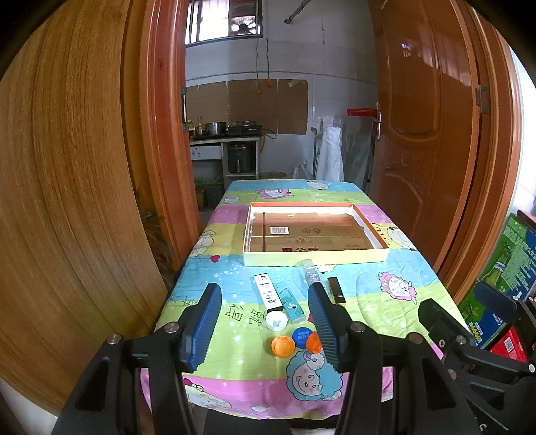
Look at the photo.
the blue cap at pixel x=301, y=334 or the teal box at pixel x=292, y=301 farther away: The teal box.
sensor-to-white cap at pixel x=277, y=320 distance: 27.3 cm.
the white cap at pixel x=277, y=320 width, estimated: 3.2 cm.
